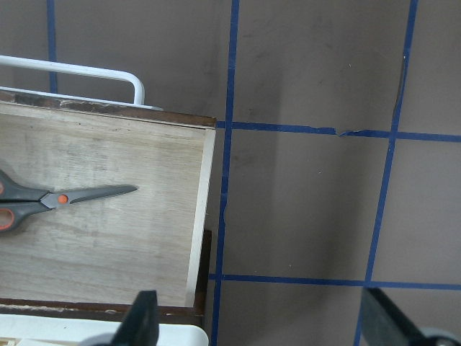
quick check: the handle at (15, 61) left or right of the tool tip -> My answer: left.
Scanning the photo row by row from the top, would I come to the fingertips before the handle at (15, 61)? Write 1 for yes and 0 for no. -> 0.
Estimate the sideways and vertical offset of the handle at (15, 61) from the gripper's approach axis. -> Go 22.1 centimetres left and 15.0 centimetres up.
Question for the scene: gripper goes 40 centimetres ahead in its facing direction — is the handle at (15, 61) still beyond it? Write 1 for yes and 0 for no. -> 0
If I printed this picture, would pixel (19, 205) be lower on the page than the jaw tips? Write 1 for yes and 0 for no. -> 0.
